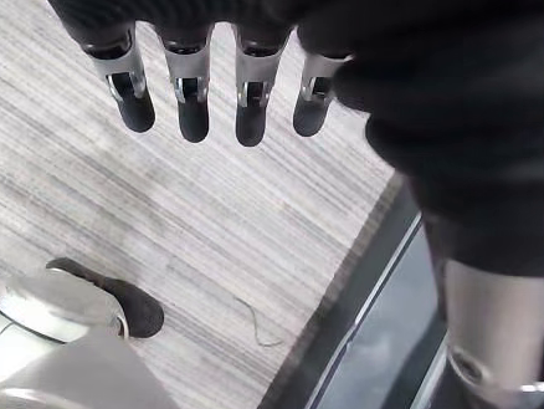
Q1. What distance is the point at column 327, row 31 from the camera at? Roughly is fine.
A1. Around 6 cm

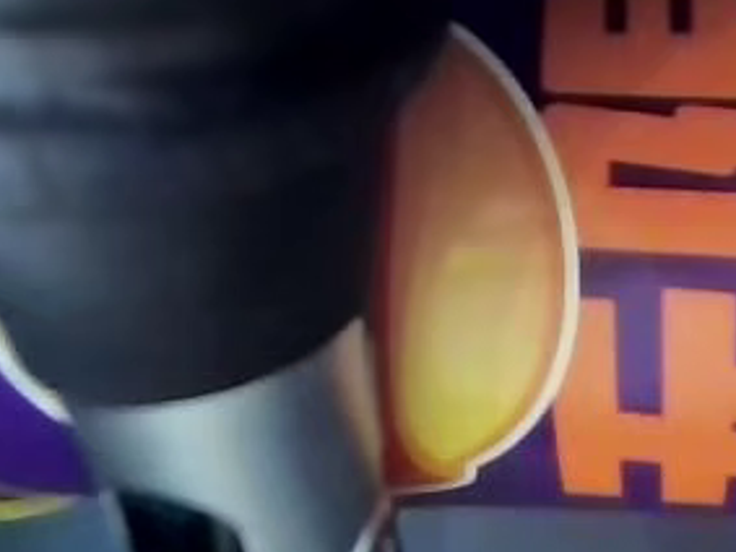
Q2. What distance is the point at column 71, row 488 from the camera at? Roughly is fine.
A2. Around 10 cm

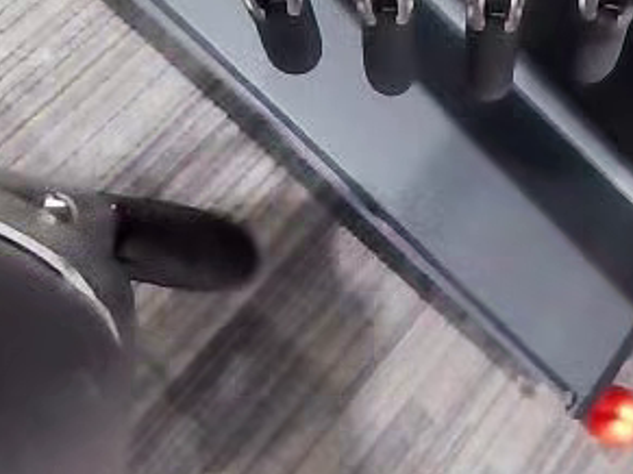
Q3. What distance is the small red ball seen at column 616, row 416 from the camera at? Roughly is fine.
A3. Around 59 cm

